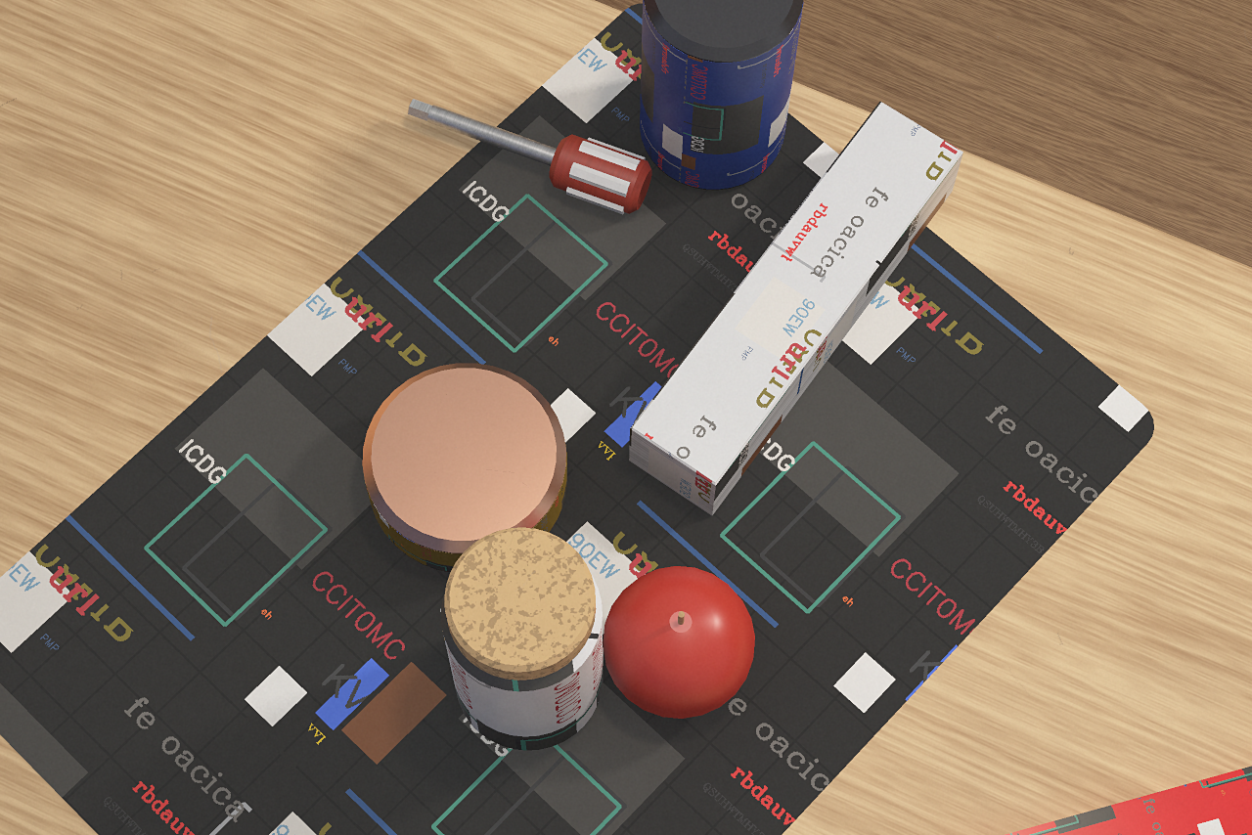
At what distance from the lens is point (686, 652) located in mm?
959

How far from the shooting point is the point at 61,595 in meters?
1.02

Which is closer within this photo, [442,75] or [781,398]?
[781,398]

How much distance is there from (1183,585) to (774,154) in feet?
0.85

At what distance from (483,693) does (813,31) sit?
3.957 ft

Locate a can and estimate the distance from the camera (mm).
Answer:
(463,461), 1009 mm

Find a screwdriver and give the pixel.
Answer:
(568, 162)

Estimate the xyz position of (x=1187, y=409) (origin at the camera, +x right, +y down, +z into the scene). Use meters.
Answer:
(0.244, -0.004, 1.058)

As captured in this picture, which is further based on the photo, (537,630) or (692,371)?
(692,371)

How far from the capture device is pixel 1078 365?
41.93 inches

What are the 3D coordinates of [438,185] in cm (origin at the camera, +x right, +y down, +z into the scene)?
(-8.4, -10.5, 109.6)

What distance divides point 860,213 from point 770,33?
3.99 inches

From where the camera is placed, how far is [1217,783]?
984 mm

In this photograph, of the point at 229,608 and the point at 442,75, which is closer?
the point at 229,608

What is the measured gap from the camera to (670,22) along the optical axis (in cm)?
98.7

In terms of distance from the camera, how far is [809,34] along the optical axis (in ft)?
6.67

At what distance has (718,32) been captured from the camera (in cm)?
98.6

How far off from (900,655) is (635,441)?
142 mm

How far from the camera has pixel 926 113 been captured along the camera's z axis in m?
2.01
